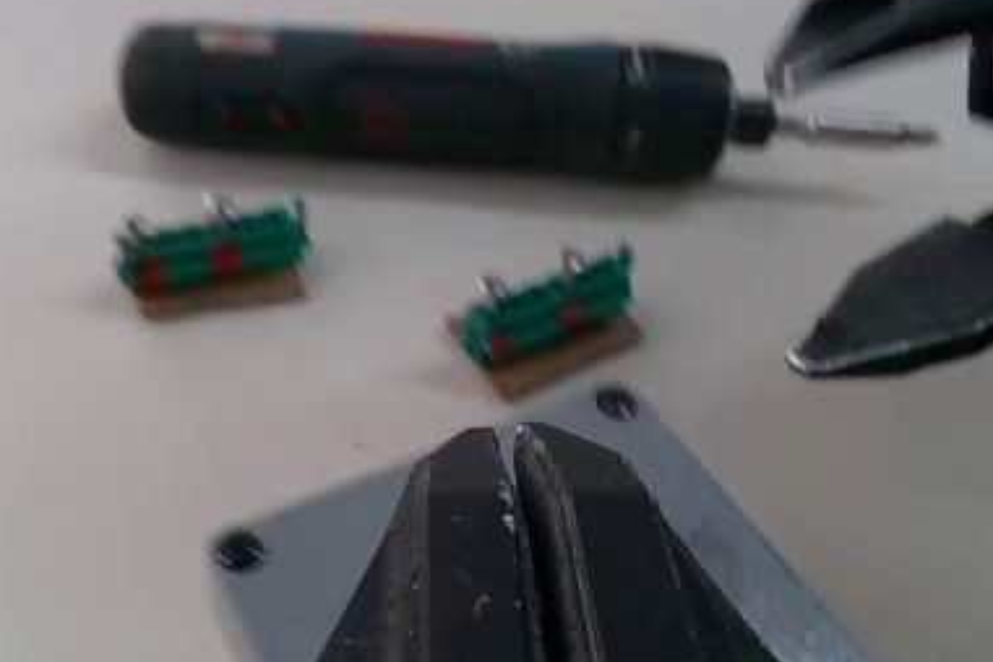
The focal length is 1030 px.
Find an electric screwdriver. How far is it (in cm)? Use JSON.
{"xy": [585, 108], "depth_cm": 27.9}
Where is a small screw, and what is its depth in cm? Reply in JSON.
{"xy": [238, 551], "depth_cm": 15.1}
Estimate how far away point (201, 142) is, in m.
0.28
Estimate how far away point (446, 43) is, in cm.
28.4
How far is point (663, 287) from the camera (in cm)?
27.7
